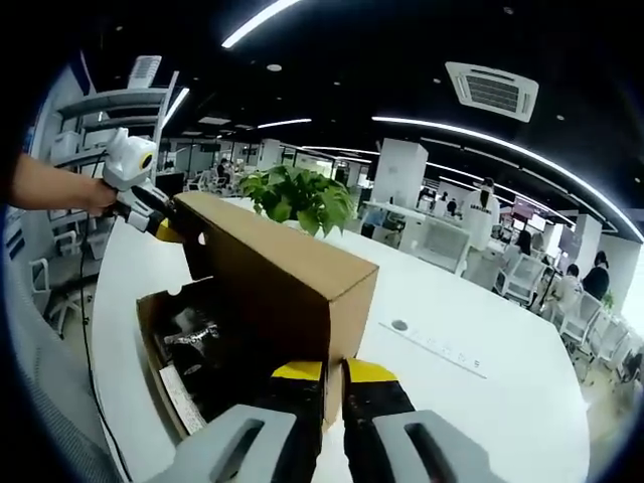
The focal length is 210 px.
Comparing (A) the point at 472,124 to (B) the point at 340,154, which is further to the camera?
(B) the point at 340,154

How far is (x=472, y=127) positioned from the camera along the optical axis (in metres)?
2.577

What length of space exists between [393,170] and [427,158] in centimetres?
125.9

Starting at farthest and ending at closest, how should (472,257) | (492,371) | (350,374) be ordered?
(472,257), (492,371), (350,374)

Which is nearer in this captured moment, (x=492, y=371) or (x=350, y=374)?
(x=350, y=374)

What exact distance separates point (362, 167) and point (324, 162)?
110.3 cm

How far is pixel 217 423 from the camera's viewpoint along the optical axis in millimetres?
46

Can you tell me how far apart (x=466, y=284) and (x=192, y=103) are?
5.782m

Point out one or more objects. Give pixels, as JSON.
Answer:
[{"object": "lid", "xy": [287, 247]}]

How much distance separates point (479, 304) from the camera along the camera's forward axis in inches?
24.94

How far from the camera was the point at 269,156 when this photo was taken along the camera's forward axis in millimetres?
5719

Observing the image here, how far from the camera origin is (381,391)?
0.240ft

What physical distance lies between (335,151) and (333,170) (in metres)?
0.585

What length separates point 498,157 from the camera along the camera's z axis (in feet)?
11.259

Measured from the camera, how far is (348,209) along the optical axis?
696 millimetres

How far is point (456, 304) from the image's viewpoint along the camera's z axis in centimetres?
60.8

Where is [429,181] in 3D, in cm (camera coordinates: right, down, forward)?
(294.8, -237.9, 567.7)

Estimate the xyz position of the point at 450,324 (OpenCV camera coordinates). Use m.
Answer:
(0.318, 0.174, 0.492)
